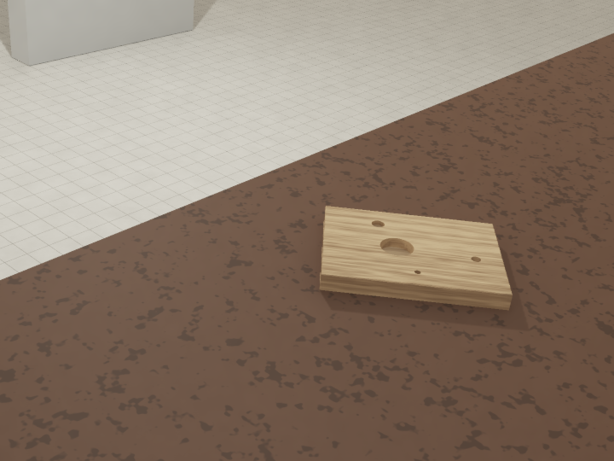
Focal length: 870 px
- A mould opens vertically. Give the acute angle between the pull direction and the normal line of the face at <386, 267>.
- 0 deg
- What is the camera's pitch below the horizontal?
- 30 deg
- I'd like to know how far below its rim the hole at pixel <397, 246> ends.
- 0.7 cm
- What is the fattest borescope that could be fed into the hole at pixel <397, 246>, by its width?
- 2.4 cm
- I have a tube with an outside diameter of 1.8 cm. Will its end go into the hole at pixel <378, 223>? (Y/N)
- N
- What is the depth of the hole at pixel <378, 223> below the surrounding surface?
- 0.4 cm
